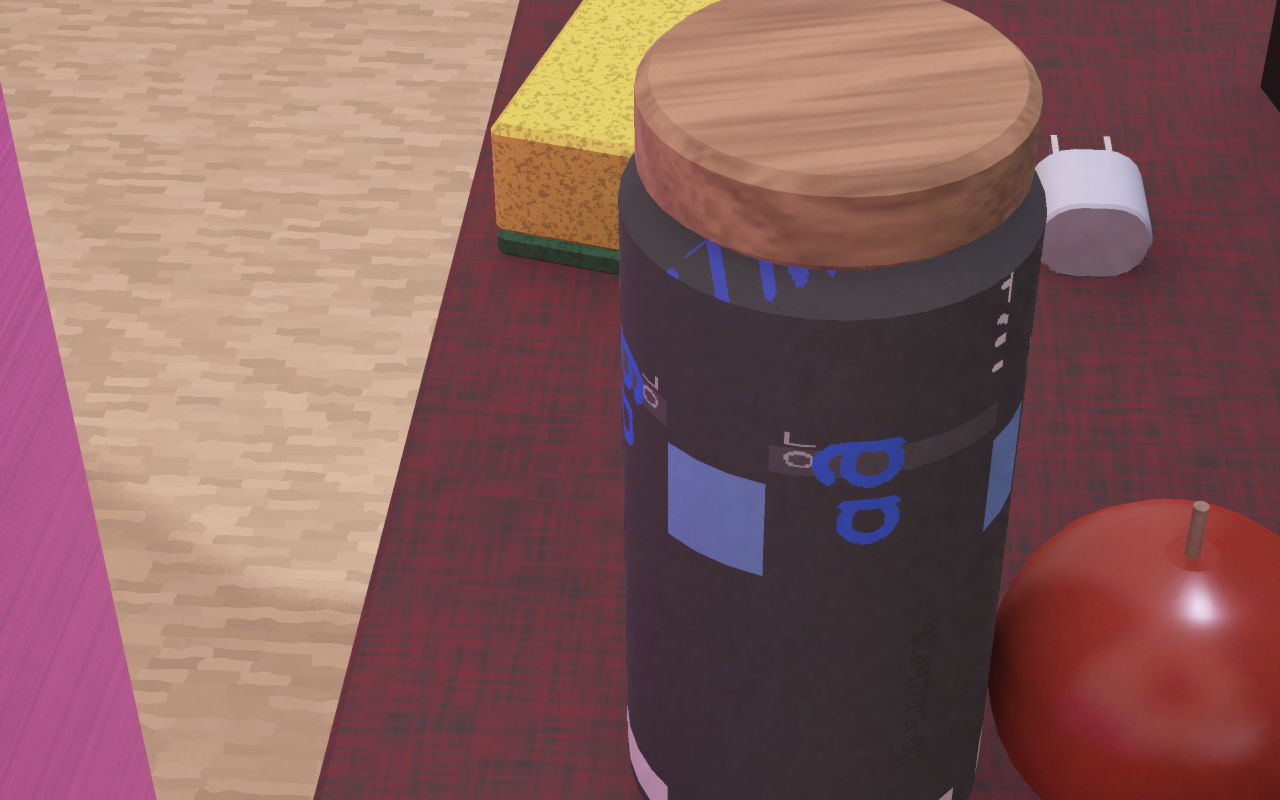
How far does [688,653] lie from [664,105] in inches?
3.61

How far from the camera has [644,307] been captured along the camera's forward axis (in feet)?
1.03

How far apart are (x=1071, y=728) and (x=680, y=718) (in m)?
0.06

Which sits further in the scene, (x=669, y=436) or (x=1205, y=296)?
(x=1205, y=296)

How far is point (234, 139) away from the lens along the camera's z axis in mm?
2199

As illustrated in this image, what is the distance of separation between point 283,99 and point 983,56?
6.587 feet

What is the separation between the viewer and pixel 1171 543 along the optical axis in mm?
359

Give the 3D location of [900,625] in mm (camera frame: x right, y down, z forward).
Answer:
(39, 34, 334)

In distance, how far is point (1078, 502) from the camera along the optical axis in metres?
0.45

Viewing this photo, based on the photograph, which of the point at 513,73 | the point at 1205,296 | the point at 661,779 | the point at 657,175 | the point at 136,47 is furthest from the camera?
the point at 136,47

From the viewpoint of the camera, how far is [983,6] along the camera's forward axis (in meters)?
0.61

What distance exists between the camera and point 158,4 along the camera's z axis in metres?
2.42

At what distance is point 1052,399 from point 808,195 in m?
0.20

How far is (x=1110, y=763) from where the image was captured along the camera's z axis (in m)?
0.35

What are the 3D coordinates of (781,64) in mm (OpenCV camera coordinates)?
(20, -47, 309)

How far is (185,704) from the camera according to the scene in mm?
1597

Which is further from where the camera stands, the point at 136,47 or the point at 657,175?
the point at 136,47

